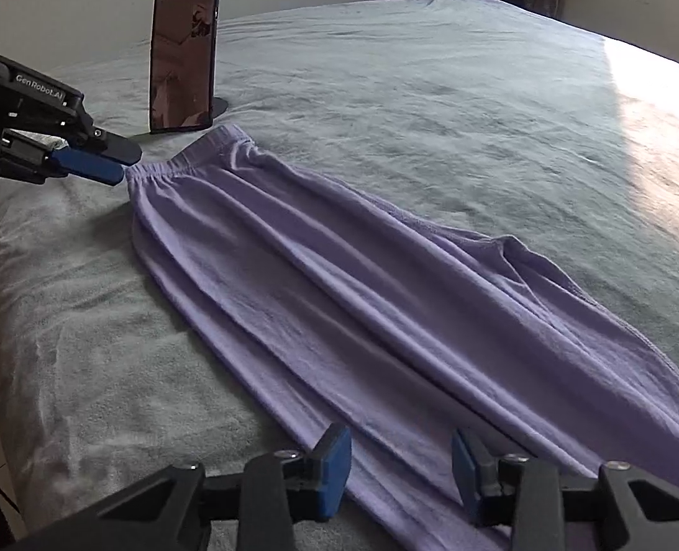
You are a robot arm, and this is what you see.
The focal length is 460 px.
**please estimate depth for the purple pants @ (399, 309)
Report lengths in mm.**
231 mm

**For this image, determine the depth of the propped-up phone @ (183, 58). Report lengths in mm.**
443 mm

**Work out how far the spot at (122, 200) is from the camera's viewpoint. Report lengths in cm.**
34.6 cm

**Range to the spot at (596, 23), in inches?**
78.6 in

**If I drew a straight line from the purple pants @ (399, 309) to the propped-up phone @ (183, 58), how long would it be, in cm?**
38.9 cm

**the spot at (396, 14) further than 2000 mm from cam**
no

